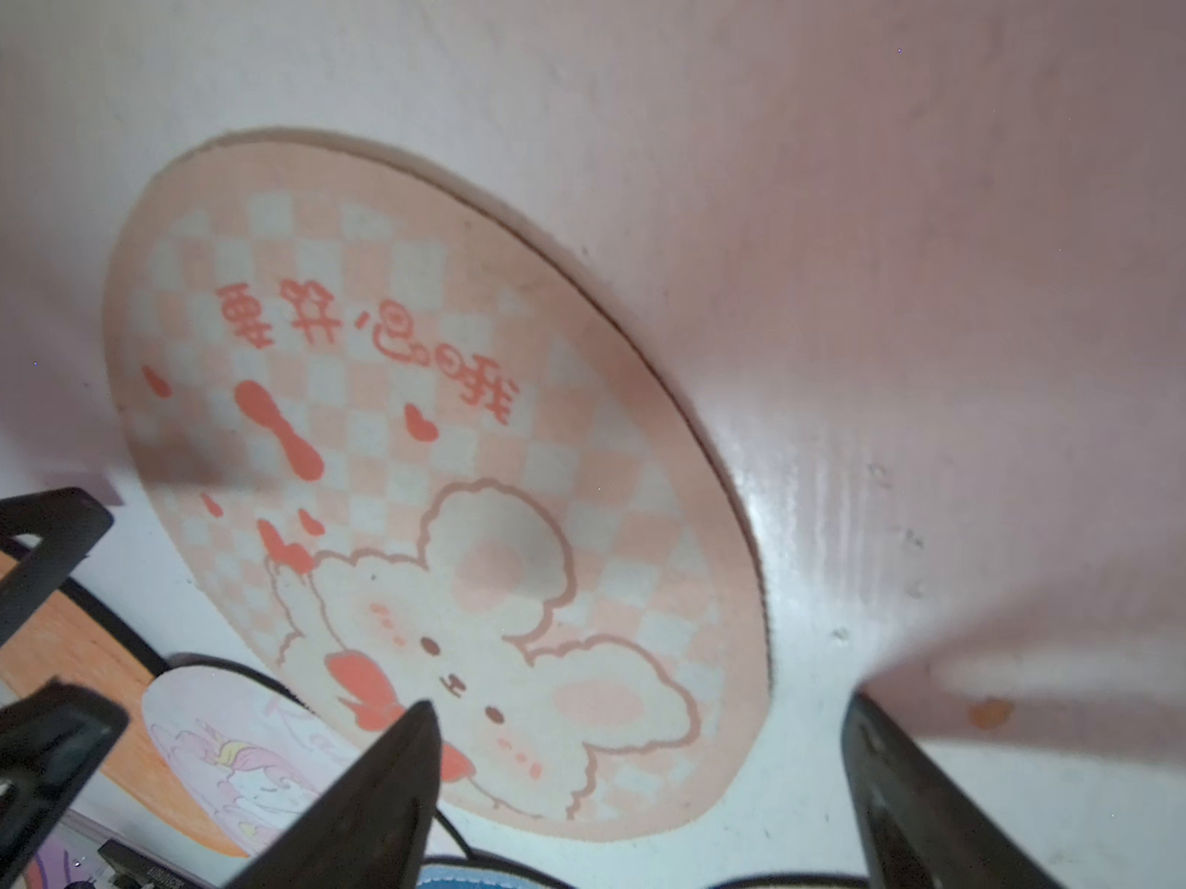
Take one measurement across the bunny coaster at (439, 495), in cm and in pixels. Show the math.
True size ≈ 18.0 cm
Opposite edges: (157, 177), (713, 802)
Size in the image = √((713 − 157)² + (802 − 177)²) = 837 px
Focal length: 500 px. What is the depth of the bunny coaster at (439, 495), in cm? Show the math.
Distance from the camera = focal length × true size / size in the image = 500 × 18.0 / 837 = 10.8 cm
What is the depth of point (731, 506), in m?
0.09
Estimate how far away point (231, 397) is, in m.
0.12
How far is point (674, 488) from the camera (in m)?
0.09
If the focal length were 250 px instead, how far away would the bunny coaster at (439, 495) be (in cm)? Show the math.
Distance from the camera = focal length × true size / size in the image = 250 × 18.0 / 837 = 5.4 cm
